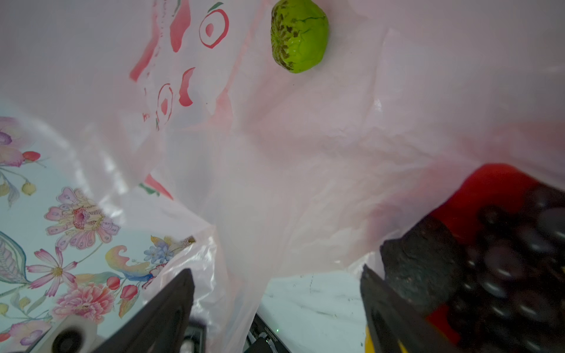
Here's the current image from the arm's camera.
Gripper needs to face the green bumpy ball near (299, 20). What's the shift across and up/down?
right 2.9 centimeters; up 12.5 centimeters

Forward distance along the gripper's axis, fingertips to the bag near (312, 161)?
20.3 centimeters

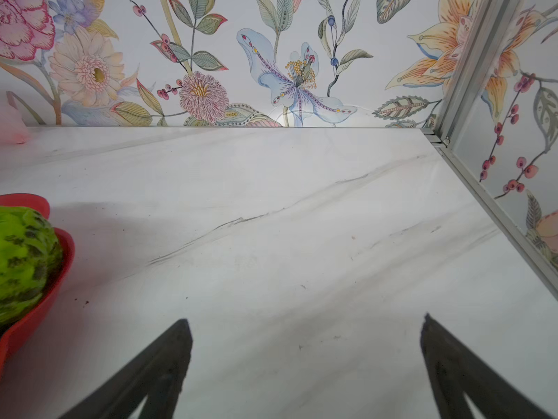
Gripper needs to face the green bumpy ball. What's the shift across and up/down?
left 15.3 centimeters; up 0.5 centimeters

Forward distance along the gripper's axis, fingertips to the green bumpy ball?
4.7 centimeters

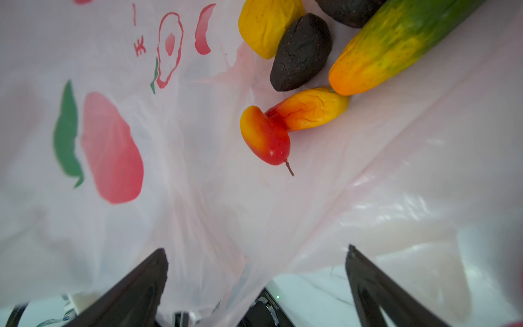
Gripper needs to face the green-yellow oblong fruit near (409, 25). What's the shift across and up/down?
right 10.5 centimeters; up 10.5 centimeters

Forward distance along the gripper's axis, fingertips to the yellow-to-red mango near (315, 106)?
13.1 centimeters

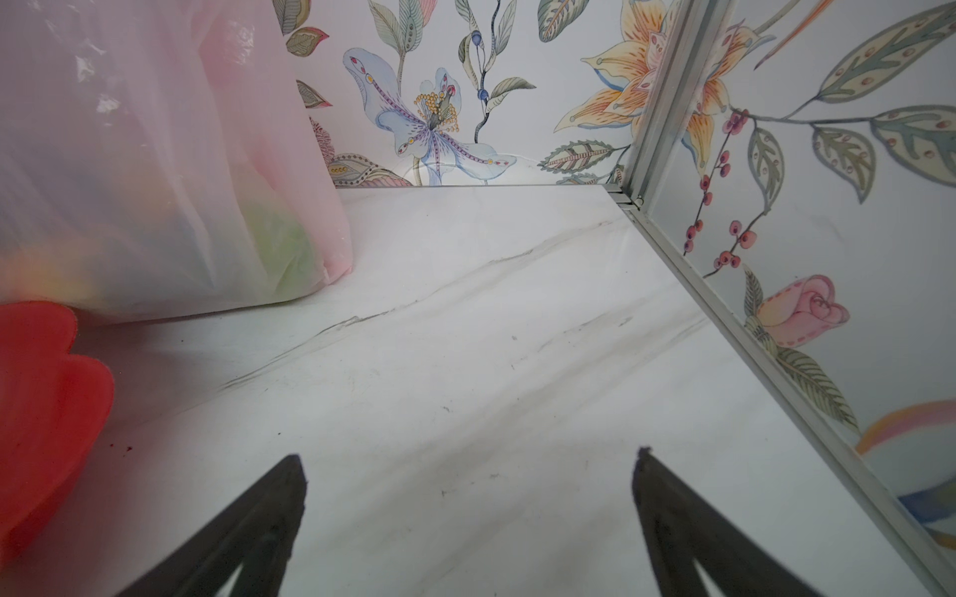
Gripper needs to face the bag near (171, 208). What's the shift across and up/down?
left 15.7 centimeters; up 4.0 centimeters

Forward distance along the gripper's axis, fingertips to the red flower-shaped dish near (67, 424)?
4.4 centimeters

